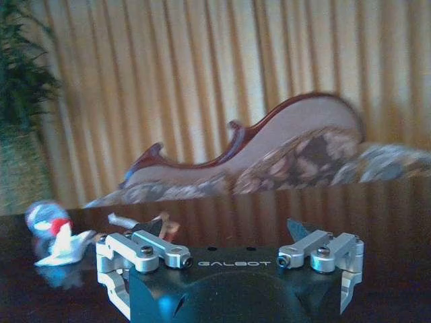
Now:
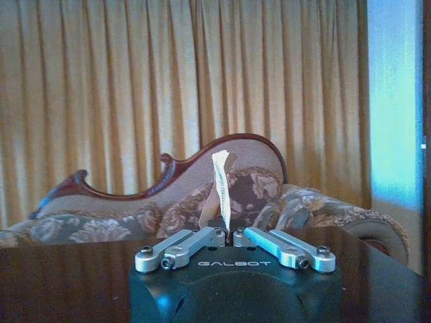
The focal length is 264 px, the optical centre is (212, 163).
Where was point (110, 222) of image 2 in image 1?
[187, 189]
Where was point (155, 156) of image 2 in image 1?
[222, 125]
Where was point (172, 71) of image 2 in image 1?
[231, 36]
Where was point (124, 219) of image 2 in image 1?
[200, 186]
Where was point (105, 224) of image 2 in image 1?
[183, 191]
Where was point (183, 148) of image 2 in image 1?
[249, 114]
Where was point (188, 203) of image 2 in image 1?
[260, 167]
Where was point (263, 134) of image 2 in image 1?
[334, 91]
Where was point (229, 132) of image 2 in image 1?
[297, 93]
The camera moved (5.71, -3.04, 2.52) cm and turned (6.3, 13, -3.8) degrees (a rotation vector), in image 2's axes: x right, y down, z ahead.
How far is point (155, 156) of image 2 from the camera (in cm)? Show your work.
Same point in image 1: (222, 125)
Lens distortion: small
Corrected for the turn = (222, 125) rotated by (-6.3, -13, 3.8) degrees = (163, 153)
Shift in x = 163 - 155 = 8 px, too small to triangulate
Depth ~ 226.9 cm
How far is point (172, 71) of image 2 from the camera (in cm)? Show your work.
Same point in image 1: (231, 36)
Lens distortion: small
Corrected for the turn = (231, 36) rotated by (-6.3, -13, 3.8) degrees = (178, 69)
Shift in x = 178 - 172 = 6 px, too small to triangulate
Depth ~ 223.3 cm
